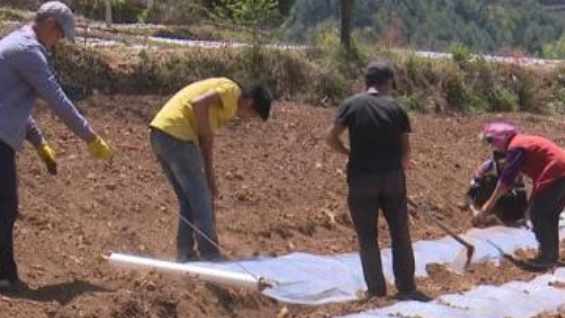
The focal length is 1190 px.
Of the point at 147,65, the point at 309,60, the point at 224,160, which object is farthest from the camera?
the point at 309,60

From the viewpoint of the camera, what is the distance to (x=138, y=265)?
682cm

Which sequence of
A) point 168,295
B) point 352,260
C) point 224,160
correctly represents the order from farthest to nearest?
point 224,160 → point 352,260 → point 168,295

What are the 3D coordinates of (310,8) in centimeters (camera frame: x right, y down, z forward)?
(187, -998, 7931)

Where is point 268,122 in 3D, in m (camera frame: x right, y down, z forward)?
(-0.15, -0.38, 12.63)

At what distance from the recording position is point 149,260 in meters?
6.87

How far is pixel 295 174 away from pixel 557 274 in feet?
10.2

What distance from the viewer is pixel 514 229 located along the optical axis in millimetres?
9530

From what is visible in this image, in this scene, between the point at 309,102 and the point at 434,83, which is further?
the point at 434,83

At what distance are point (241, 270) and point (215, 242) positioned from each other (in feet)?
0.89

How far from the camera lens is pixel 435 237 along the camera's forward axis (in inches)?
369

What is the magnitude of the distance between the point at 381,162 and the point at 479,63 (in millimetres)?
12870

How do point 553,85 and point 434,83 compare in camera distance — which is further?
point 553,85

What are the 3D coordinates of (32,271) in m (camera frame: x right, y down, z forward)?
(-1.42, 0.64, 6.72)

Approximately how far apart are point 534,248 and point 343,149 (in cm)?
291

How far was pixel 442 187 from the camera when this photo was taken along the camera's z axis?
11373 mm

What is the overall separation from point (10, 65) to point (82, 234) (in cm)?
212

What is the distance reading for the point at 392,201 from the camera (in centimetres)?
695

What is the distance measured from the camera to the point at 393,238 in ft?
23.1

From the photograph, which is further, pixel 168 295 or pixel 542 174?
pixel 542 174

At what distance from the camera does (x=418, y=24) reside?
79.5 meters

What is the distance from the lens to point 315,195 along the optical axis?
395 inches

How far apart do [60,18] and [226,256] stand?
205 cm
